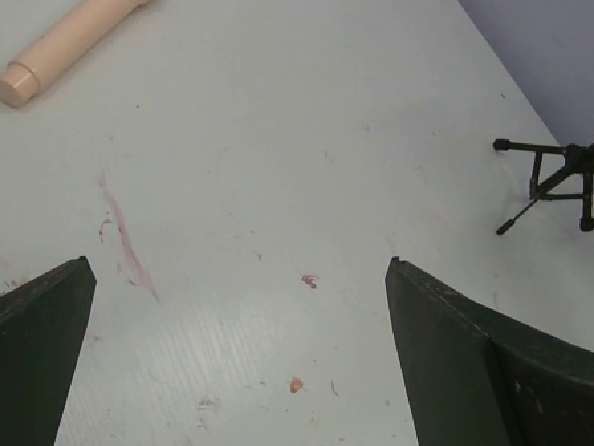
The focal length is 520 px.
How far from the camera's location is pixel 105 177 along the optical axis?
0.403 m

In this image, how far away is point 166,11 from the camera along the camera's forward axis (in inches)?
20.86

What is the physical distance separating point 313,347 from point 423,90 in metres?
0.426

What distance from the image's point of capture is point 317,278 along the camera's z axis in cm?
46.1

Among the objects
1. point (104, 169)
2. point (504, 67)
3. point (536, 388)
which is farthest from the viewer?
point (504, 67)

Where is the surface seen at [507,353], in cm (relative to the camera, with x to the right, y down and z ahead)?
(3.3, 2.0, 8.4)

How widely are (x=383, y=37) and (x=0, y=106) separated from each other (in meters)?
0.519

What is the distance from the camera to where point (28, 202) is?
1.182ft

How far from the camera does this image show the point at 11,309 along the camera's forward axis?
0.331ft

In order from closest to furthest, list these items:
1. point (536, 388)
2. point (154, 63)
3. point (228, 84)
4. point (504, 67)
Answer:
point (536, 388), point (154, 63), point (228, 84), point (504, 67)

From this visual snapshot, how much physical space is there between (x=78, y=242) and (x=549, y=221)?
1.949 ft

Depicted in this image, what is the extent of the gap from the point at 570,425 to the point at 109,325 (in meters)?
0.331

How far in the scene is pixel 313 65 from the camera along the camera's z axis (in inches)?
24.11

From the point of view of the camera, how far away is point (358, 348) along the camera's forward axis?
448 mm

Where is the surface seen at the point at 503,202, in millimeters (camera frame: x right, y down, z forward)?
(258, -26, 669)

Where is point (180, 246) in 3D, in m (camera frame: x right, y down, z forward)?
(-0.092, 0.018, 0.408)

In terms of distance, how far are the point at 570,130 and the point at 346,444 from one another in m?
0.679

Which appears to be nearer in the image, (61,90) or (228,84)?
(61,90)

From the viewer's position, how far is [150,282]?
0.380m

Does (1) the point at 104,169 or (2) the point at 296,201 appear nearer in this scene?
(1) the point at 104,169

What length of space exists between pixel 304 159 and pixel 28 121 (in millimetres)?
257

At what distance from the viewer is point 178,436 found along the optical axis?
339mm
